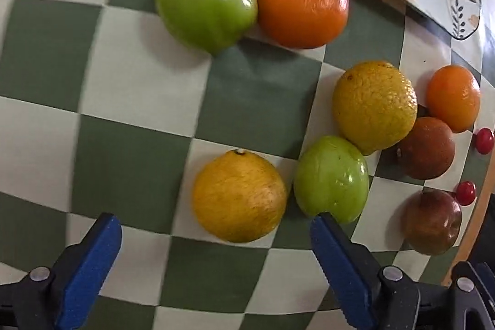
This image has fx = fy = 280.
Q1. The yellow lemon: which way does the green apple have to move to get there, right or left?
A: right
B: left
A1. B

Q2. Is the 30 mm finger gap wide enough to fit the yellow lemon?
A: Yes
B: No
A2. B

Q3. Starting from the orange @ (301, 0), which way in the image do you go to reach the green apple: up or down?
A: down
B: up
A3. A

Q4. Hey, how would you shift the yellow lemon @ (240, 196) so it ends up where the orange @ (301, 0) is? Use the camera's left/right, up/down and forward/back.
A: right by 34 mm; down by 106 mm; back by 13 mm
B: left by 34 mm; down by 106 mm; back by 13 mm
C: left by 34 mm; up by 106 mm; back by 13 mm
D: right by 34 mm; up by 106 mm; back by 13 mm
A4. D

